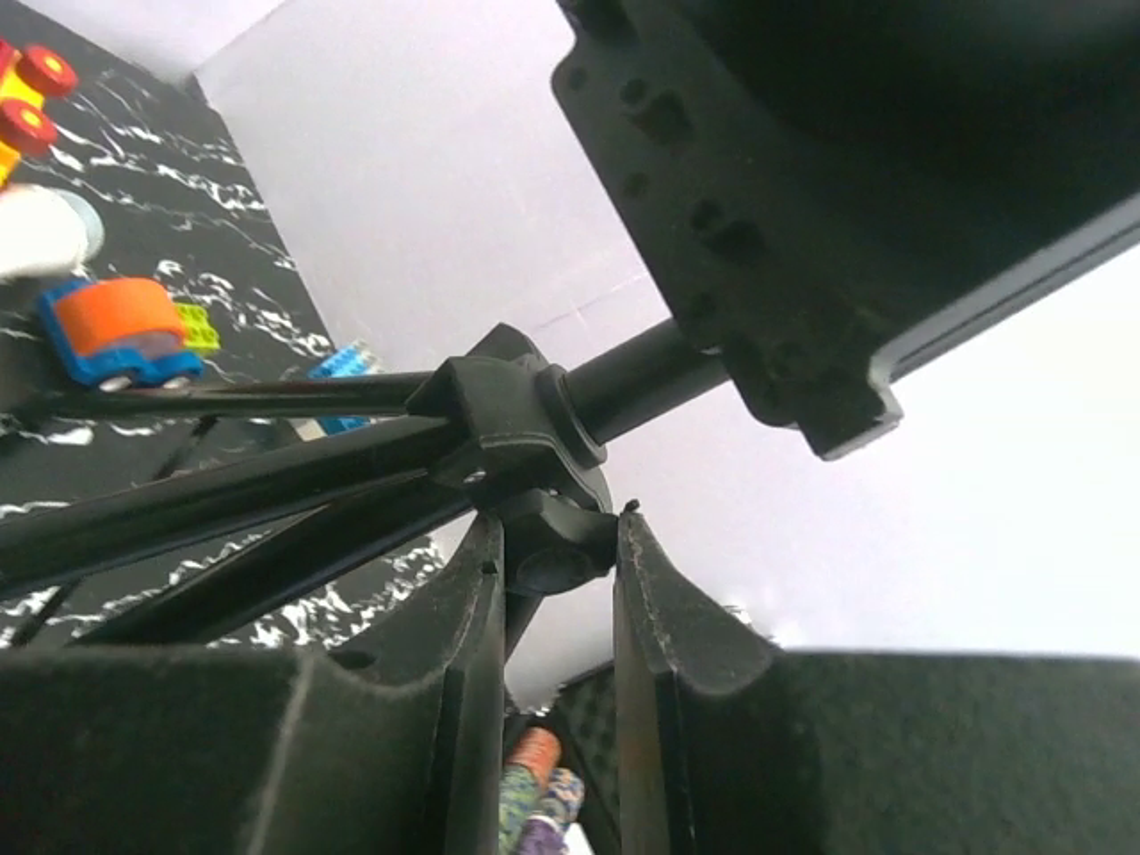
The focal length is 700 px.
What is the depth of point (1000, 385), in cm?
61.4
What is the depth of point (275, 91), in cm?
70.7
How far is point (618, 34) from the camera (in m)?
0.092
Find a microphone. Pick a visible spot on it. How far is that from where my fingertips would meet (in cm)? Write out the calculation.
Where the fingertips would meet: at (563, 527), depth ≈ 14.9 cm
Microphone: at (48, 227), depth ≈ 36.9 cm
Forward = object depth - fingertip depth = 36.9 - 14.9 = 22.0 cm
Right of the fingertips ≈ -27.8 cm
Down from the fingertips ≈ -13.1 cm
Total distance = √(forward² + right² + down²) = √(22.0² + (-27.8)² + (-13.1)²) = 37.8 cm
